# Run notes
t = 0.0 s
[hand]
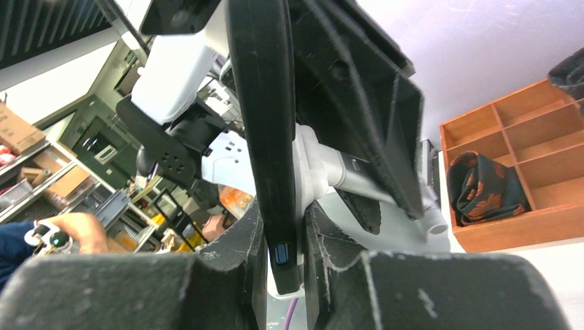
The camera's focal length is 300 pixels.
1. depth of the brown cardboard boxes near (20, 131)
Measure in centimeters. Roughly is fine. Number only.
272
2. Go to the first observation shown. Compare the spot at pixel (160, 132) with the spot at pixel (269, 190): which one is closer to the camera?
spot at pixel (269, 190)
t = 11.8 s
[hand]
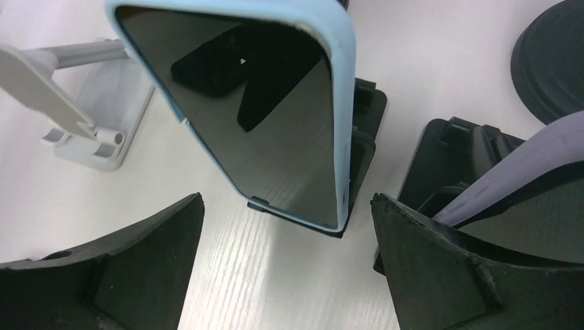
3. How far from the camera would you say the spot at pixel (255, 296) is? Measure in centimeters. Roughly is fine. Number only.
21
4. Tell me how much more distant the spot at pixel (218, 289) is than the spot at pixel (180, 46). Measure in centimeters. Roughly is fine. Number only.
13
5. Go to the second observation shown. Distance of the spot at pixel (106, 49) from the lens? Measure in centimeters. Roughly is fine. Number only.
24
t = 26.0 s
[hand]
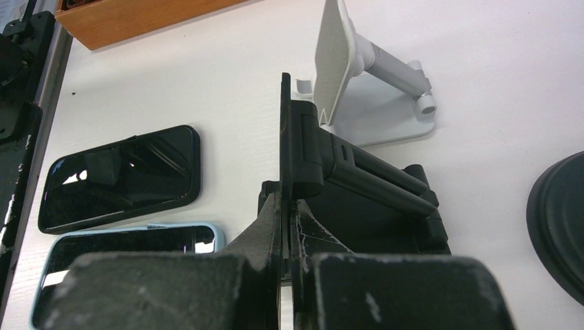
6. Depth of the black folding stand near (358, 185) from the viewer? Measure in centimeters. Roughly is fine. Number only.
13
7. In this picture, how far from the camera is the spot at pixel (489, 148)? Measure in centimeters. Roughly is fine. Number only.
22
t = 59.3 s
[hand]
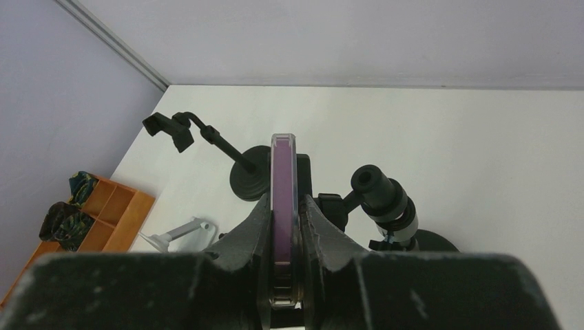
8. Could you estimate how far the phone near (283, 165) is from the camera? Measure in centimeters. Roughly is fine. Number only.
13
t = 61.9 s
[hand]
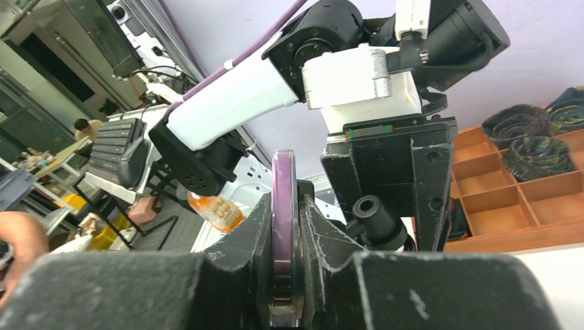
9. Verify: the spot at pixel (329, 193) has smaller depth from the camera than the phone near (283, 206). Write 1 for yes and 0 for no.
0
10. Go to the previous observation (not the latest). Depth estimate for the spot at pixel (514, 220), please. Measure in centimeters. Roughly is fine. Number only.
35
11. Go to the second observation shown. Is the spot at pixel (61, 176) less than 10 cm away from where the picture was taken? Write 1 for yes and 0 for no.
0
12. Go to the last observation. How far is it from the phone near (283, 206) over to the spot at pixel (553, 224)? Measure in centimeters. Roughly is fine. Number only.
48
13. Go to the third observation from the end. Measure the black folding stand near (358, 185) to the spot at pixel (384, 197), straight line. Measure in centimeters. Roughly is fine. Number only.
2
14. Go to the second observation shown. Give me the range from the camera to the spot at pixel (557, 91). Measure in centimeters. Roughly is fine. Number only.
20
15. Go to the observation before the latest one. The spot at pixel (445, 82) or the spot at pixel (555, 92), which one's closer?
spot at pixel (555, 92)
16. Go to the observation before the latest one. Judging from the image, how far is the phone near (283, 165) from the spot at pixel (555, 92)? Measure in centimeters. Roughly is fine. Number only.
46
